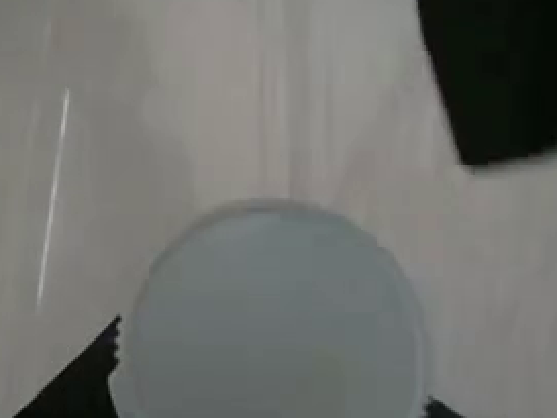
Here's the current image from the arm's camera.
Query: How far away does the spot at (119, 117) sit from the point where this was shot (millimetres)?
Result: The distance from the camera to the spot at (119, 117) comes out to 246 millimeters.
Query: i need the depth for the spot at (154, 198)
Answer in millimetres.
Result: The spot at (154, 198) lies at roughly 235 millimeters from the camera.
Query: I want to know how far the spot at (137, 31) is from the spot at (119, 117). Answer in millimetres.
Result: distance from the spot at (137, 31) to the spot at (119, 117) is roughly 41 millimeters
